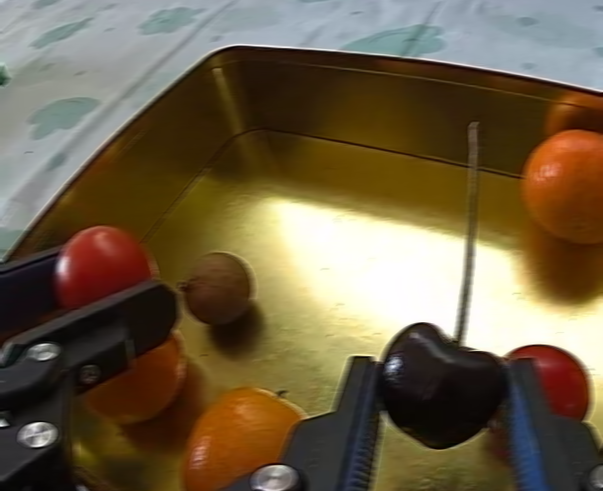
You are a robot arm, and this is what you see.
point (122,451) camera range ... 17.4 cm
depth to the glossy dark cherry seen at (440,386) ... 10.3 cm
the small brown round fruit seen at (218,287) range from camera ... 18.5 cm
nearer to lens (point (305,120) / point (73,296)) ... point (73,296)
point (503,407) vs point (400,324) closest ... point (503,407)
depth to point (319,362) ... 17.9 cm
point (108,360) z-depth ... 12.8 cm
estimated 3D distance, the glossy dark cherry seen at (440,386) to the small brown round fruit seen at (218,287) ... 9.9 cm
